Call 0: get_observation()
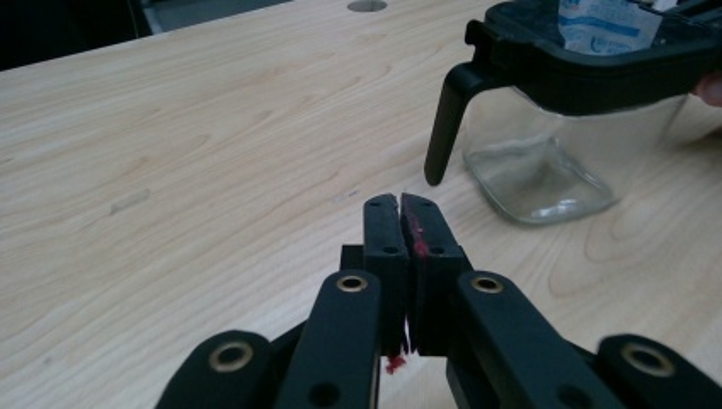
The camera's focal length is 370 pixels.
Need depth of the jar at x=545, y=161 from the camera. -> 0.226 m
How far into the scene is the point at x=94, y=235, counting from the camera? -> 0.196 m
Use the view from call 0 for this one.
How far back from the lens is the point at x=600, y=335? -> 0.148 m
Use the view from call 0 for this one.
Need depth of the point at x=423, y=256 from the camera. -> 0.080 m
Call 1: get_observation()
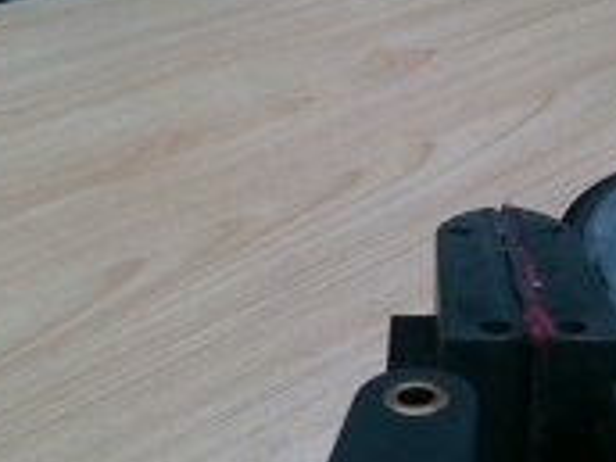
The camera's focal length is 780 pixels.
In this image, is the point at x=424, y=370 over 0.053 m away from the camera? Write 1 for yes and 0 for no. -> 1
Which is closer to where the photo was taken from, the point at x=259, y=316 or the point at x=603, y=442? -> the point at x=603, y=442
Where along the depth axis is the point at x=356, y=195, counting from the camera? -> 0.283 m
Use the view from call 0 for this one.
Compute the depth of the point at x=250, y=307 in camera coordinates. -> 0.163 m
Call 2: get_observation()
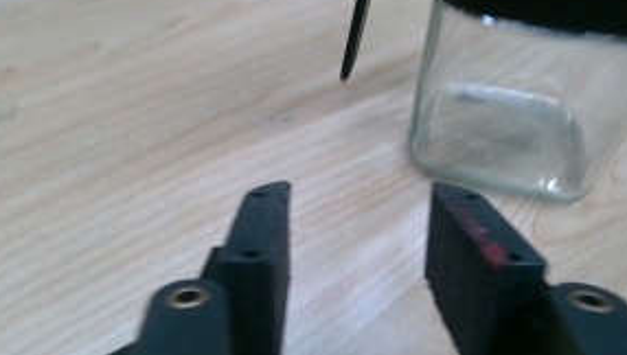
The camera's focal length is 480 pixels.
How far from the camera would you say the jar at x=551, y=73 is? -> 0.145 m
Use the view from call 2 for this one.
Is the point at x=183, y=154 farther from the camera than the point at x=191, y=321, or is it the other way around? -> the point at x=183, y=154
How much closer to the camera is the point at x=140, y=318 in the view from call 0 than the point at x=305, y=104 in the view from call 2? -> 0.059 m
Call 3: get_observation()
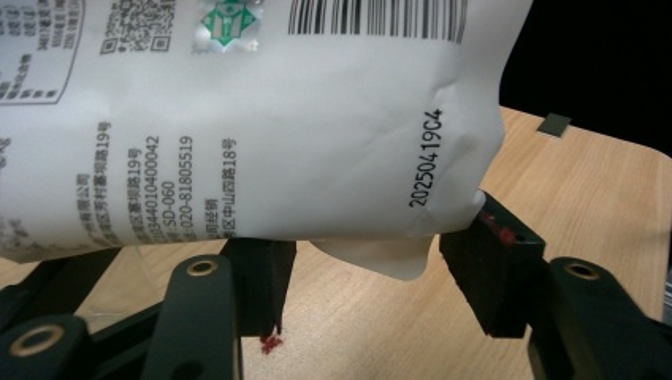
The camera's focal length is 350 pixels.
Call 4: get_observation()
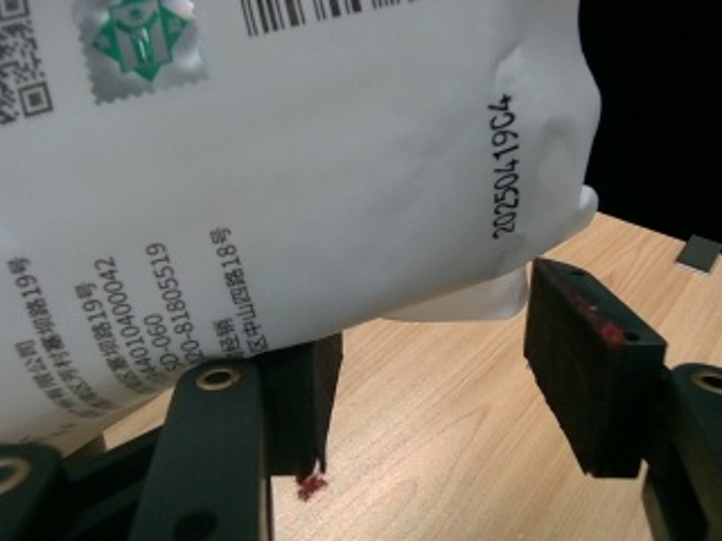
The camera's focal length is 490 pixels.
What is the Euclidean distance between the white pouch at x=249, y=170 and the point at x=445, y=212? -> 0.024 m
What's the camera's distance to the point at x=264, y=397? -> 0.068 m
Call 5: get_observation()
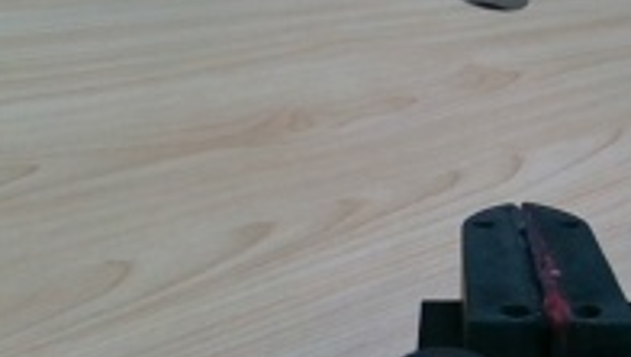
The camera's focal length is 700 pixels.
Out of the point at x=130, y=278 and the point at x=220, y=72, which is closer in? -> the point at x=130, y=278
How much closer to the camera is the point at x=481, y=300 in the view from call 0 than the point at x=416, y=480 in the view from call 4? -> 0.116 m
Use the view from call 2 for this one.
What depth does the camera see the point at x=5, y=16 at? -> 0.278 m
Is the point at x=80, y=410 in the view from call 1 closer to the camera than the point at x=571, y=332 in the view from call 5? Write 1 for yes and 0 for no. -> 0
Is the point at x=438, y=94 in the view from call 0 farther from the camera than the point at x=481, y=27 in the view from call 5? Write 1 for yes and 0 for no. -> 0
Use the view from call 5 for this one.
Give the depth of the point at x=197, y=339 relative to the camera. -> 0.224 m
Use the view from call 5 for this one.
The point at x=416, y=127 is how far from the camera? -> 0.319 m
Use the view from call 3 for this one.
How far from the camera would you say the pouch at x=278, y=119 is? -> 0.055 m
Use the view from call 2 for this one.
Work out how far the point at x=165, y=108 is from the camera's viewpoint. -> 0.217 m
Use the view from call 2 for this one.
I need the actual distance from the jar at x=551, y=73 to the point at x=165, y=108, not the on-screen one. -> 0.157 m
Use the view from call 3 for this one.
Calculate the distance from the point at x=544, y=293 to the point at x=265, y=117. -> 0.061 m
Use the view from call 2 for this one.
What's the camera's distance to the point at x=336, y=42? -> 0.260 m
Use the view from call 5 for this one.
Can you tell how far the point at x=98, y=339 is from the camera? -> 0.224 m
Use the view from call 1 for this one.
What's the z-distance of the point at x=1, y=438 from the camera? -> 0.219 m
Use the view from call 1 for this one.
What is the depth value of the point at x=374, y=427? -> 0.067 m
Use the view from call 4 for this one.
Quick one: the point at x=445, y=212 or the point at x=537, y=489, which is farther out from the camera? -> the point at x=537, y=489
